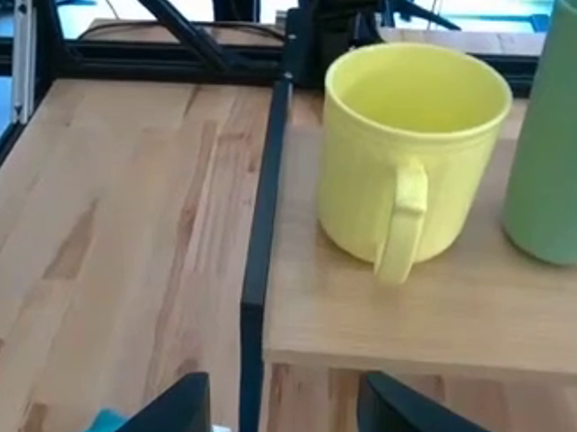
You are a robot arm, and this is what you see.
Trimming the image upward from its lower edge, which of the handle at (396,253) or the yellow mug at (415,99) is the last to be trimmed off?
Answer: the yellow mug
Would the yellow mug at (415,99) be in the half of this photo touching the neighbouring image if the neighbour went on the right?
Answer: yes
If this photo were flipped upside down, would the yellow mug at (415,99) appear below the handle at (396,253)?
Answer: yes
